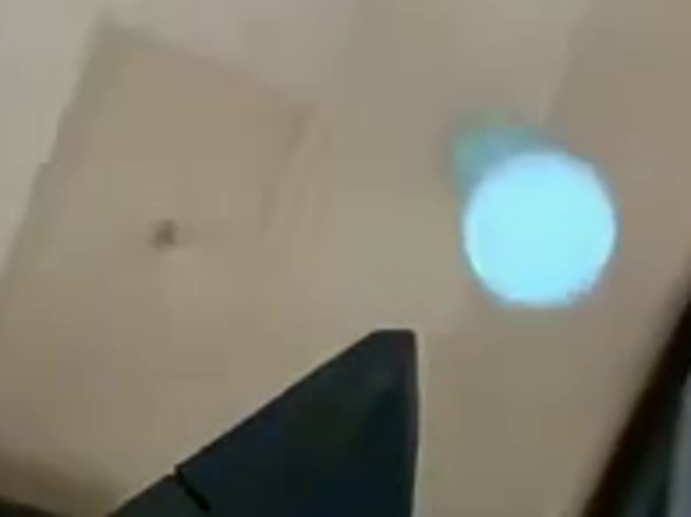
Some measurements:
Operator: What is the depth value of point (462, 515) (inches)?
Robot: Around 11.0 inches.
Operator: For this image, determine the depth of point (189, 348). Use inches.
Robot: Depth: 10.6 inches.
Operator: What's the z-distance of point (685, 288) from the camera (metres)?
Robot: 0.265 metres or so.
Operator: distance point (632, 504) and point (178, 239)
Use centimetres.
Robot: 12.6 centimetres or so.
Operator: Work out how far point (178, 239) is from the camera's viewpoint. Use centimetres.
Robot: Point (178, 239) sits about 26.1 centimetres away.
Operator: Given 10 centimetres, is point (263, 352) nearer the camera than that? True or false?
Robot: False.
